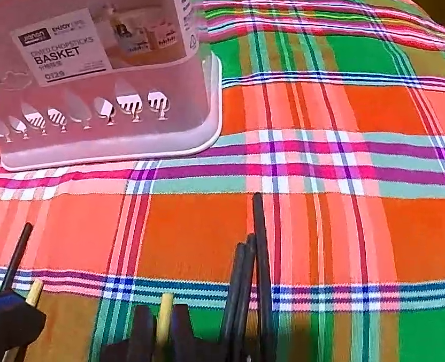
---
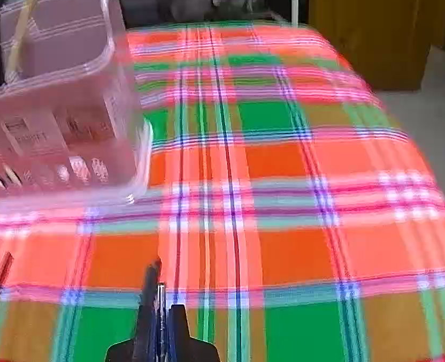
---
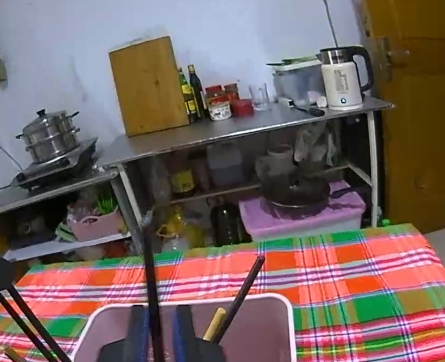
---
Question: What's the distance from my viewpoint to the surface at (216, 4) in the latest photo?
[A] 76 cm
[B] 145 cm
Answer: [B] 145 cm

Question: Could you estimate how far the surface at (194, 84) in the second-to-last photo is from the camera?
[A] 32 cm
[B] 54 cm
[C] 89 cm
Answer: [A] 32 cm

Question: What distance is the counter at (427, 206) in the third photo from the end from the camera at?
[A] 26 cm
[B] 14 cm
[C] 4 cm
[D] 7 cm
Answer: [B] 14 cm

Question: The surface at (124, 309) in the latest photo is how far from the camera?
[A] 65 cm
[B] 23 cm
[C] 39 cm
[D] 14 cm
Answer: [B] 23 cm

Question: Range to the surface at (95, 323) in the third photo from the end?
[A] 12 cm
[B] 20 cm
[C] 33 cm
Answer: [A] 12 cm

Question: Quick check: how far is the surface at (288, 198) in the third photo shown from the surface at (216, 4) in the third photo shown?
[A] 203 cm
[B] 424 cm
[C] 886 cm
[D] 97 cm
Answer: [D] 97 cm

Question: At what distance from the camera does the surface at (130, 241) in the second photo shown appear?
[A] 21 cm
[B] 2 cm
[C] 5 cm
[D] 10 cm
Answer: [A] 21 cm

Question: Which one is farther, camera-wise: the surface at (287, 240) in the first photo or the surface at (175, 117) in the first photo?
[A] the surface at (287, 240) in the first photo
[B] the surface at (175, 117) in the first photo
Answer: [B] the surface at (175, 117) in the first photo

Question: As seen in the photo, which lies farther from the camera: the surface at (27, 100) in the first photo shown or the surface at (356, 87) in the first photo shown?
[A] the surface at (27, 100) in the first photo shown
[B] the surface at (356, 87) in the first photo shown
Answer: [B] the surface at (356, 87) in the first photo shown

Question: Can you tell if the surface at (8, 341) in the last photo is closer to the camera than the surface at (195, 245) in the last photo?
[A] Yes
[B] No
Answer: [A] Yes

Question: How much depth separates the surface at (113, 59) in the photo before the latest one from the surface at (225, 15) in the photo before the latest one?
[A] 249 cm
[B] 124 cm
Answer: [B] 124 cm

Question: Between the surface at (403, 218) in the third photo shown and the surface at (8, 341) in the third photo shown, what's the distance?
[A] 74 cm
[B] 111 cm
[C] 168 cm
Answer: [C] 168 cm

